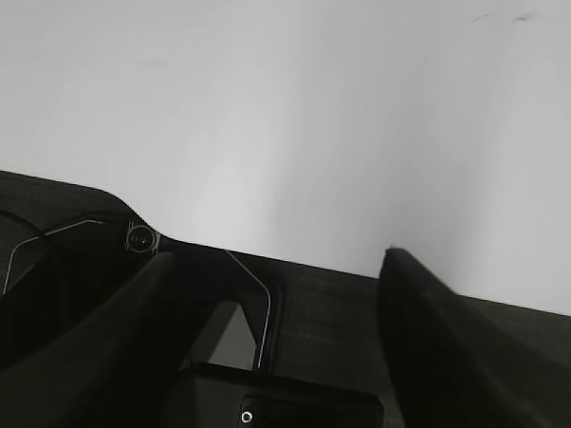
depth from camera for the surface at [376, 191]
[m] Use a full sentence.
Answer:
By my estimate, the surface at [376, 191] is 0.316 m from the camera.
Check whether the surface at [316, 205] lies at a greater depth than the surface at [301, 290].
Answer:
No
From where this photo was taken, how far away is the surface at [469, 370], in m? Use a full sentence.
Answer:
By my estimate, the surface at [469, 370] is 0.071 m from the camera.
